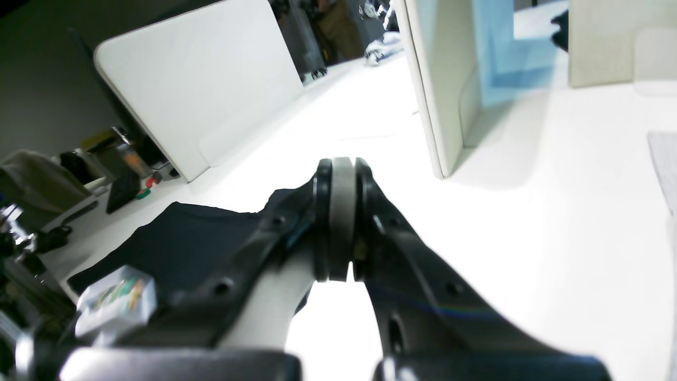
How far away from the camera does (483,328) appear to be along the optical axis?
0.054 metres

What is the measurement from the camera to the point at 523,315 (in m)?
0.294

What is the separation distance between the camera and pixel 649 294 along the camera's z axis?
261 mm

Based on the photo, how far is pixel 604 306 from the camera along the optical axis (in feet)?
0.882

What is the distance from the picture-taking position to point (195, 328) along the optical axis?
0.175 feet

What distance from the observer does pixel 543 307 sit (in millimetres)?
291

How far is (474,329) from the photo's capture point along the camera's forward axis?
5.4 centimetres
